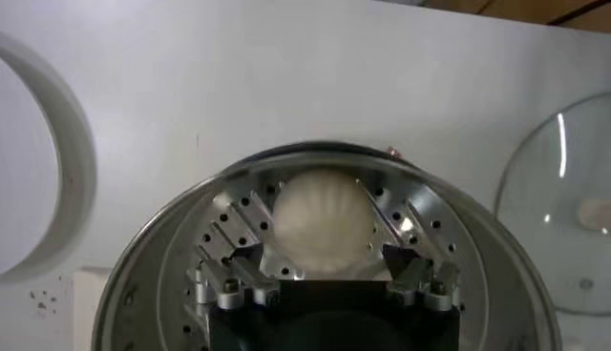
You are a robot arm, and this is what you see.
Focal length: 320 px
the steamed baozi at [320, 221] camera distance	23.0 cm
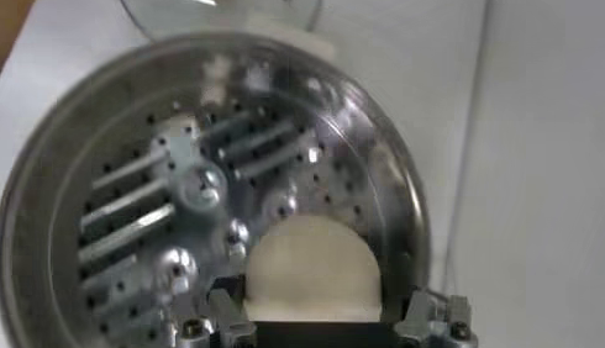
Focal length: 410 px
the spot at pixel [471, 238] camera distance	54.1 cm
